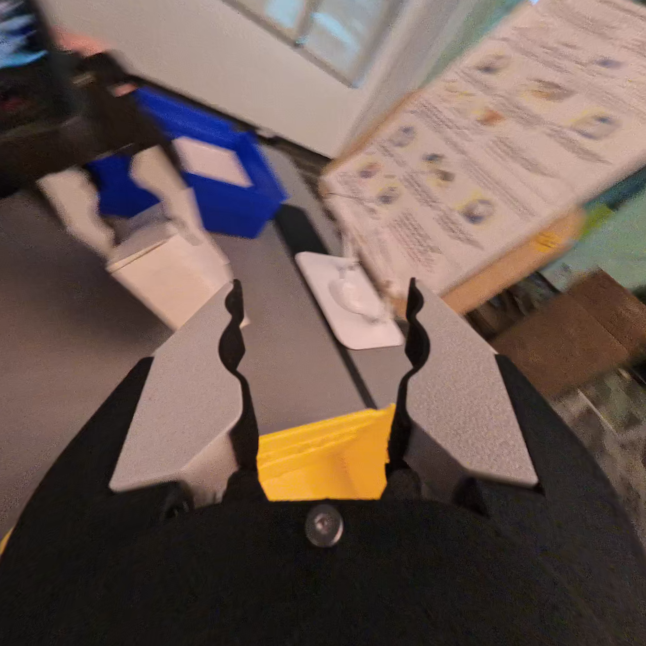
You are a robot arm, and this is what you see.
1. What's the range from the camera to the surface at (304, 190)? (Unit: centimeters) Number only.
81
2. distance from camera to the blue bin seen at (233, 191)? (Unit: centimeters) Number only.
45
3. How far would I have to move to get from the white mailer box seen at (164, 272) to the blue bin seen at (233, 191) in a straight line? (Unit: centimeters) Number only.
25
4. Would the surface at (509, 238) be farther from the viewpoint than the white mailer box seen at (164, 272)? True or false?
True.
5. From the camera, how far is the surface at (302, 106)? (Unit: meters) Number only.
2.96
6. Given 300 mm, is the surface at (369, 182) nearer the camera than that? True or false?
False.
